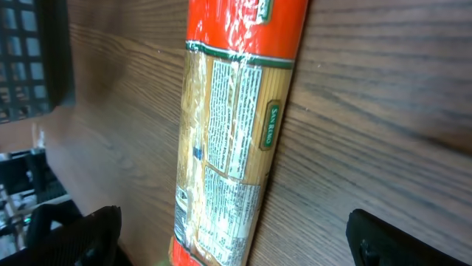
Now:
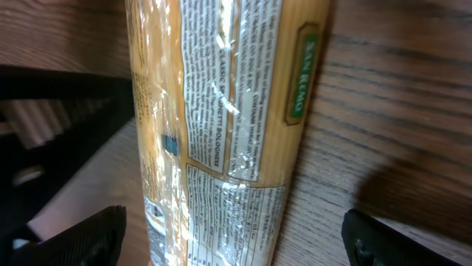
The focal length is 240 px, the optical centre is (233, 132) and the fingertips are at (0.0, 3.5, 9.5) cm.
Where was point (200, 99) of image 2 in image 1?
[217, 130]
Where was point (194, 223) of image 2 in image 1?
[206, 204]
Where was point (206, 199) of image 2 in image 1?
[214, 189]
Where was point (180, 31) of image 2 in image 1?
[210, 95]
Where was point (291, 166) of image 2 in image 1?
[265, 174]
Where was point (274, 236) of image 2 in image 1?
[254, 218]
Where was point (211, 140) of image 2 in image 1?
[220, 153]
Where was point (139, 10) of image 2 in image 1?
[190, 79]
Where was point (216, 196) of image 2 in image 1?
[220, 187]
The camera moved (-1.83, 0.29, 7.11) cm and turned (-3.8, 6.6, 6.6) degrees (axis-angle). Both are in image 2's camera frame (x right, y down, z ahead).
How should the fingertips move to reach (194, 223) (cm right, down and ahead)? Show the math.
Match in image 1: (206, 204)
Lens distortion: small
With the camera's turn undone = (206, 204) rotated by (3.8, -6.6, -6.6) degrees = (186, 192)
Shift in y = 192 - 223 = -31 px
Pixels from centre = 192 - 132 = 60 px
Depth = (focal length · move down - pixels from centre · move ahead) / shift = (240 · 0.29 - 60 · 7.11) / (-31) = (69.6 - 426.6) / (-31) = -357 / (-31) = 11.5 cm
Right of the camera = (x - centre x) · depth / focal length = (194 - 233) · 11.5 / 240 = -1.9 cm
Down from the camera = (y - centre y) · depth / focal length = (223 - 132) · 11.5 / 240 = 4.4 cm
From the fingertips = (right, down, depth) - fingertips = (-1.9, 4.4, 11.5) - (0.0, 3.5, 9.5) = (-1.9, 0.9, 2.0) cm
Would the fingertips close on that exact spot? maybe
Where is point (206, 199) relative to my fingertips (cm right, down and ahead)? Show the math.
Match in image 1: (214, 189)
Lens distortion: small
With the camera's turn undone = (214, 189) rotated by (3.8, -6.6, -6.6) degrees = (192, 177)
Shift in y = 177 - 199 = -22 px
Pixels from centre = 177 - 132 = 45 px
Depth = (focal length · move down - pixels from centre · move ahead) / shift = (240 · 0.29 - 45 · 7.11) / (-22) = (69.6 - 319.95) / (-22) = -250.35 / (-22) = 11.4 cm
Right of the camera = (x - centre x) · depth / focal length = (206 - 233) · 11.4 / 240 = -1.3 cm
Down from the camera = (y - centre y) · depth / focal length = (199 - 132) · 11.4 / 240 = 3.2 cm
From the fingertips = (right, down, depth) - fingertips = (-1.3, 3.2, 11.4) - (0.0, 3.5, 9.5) = (-1.3, -0.3, 1.9) cm
Would the fingertips close on that exact spot? no
